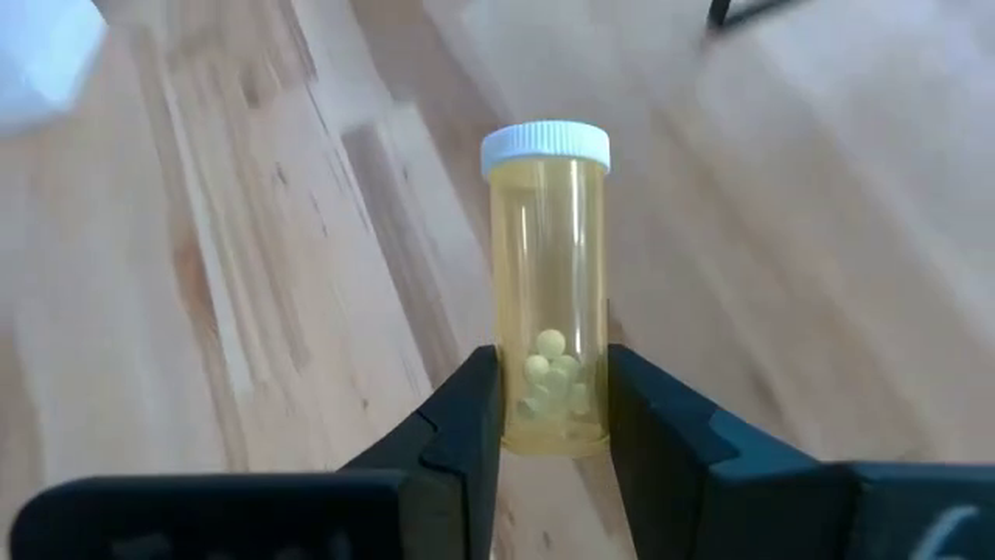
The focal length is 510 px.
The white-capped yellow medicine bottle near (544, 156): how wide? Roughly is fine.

2 cm.

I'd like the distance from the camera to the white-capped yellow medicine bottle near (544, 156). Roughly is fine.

10 cm.

